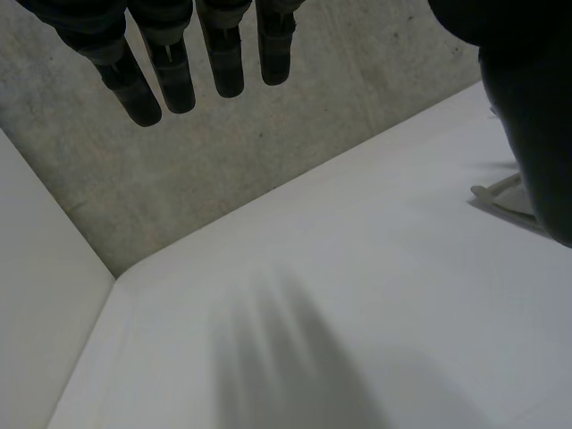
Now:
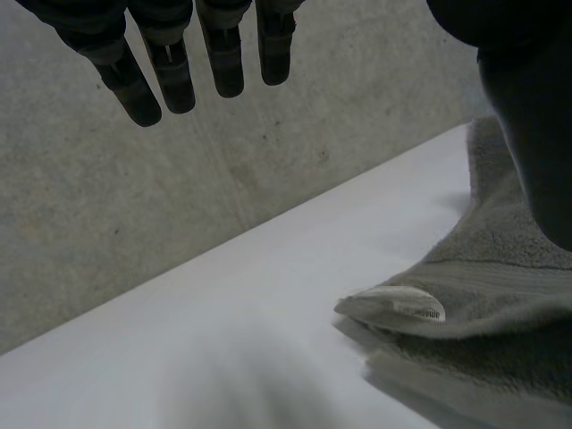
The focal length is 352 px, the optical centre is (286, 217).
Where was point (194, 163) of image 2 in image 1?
[327, 66]
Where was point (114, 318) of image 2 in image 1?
[268, 209]
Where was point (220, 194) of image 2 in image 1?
[351, 97]
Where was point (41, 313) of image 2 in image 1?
[205, 206]
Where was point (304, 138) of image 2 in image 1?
[437, 33]
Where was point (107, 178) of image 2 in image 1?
[252, 84]
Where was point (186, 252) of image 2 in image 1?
[320, 155]
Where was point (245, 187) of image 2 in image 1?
[375, 89]
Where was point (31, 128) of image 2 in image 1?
[190, 38]
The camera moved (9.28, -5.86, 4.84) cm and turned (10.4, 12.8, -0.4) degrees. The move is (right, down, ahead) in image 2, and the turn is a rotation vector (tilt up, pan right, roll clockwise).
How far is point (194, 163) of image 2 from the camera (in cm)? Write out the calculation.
Match in image 1: (327, 66)
Lens distortion: small
With the camera's turn undone = (327, 66) rotated by (-10.4, -12.8, 0.4) degrees = (249, 137)
Shift in x = 249 - 194 = 55 px
Pixels from centre = 249 - 286 = -37 px
Depth = (focal length * move right - pixels from centre * move ahead) / shift = (352 * 9.28 - (-37) * 4.84) / 55 = (3266.56 - (-179.08)) / 55 = 3445.64 / 55 = 62.6 cm
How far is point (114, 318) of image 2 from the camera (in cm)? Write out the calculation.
Match in image 1: (268, 209)
Lens distortion: small
With the camera's turn undone = (268, 209) rotated by (-10.4, -12.8, 0.4) degrees = (186, 274)
Shift in x = 186 - 114 = 72 px
Pixels from centre = 186 - 286 = -100 px
Depth = (focal length * move right - pixels from centre * move ahead) / shift = (352 * 9.28 - (-100) * 4.84) / 72 = (3266.56 - (-484)) / 72 = 3750.56 / 72 = 52.1 cm
